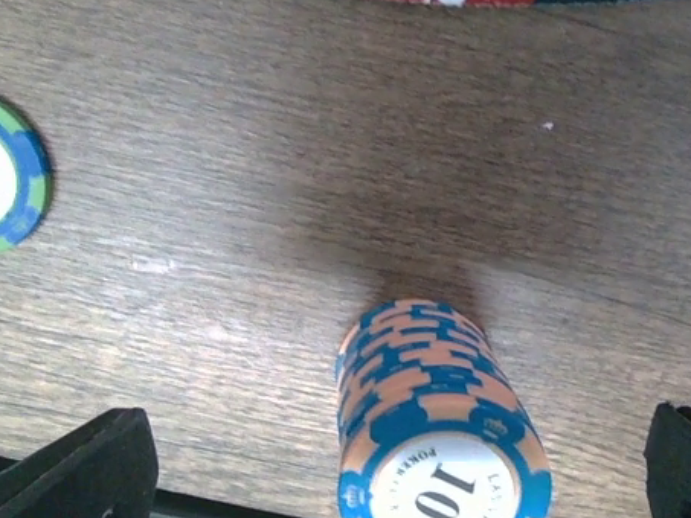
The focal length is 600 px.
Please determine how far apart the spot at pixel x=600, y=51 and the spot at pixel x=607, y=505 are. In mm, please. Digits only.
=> 124
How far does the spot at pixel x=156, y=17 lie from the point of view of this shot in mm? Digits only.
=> 134
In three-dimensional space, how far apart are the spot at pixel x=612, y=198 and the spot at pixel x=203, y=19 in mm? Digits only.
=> 104
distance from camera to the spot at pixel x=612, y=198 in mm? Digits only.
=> 139
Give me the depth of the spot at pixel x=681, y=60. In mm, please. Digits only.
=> 128
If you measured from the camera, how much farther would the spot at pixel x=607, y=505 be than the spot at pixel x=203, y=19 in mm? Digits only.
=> 32
